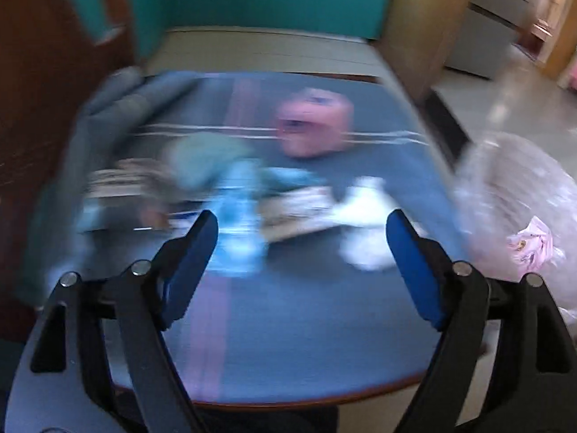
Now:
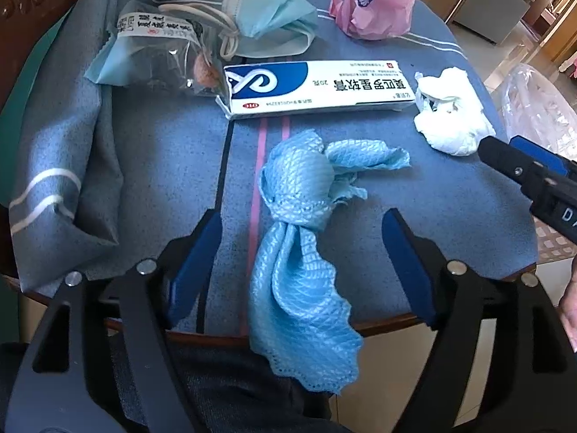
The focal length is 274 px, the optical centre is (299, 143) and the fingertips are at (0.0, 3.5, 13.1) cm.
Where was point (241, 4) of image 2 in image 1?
[184, 160]
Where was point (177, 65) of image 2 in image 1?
[137, 216]
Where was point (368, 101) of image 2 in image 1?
[290, 234]
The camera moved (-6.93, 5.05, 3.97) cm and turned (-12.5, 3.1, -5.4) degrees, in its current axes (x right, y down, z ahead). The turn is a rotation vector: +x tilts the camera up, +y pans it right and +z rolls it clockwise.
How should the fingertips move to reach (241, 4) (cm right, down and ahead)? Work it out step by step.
Same point in image 1: (184, 160)
Lens distortion: too large to triangulate
Depth by eye ≈ 16.5 cm
Right of the camera ≈ -3.9 cm
Down from the camera ≈ -9.4 cm
Offset = (right, down, depth) - fingertips = (-3.9, -9.4, 16.5) - (0.0, 3.5, 13.1) = (-3.9, -12.9, 3.4) cm
Between the fingers? no
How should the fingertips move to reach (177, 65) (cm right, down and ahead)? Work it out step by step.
Same point in image 1: (137, 216)
Lens distortion: too large to triangulate
Depth by eye ≈ 14.1 cm
Right of the camera ≈ -7.0 cm
Down from the camera ≈ -4.4 cm
Offset = (right, down, depth) - fingertips = (-7.0, -4.4, 14.1) - (0.0, 3.5, 13.1) = (-7.0, -7.9, 1.0) cm
Between the fingers? no
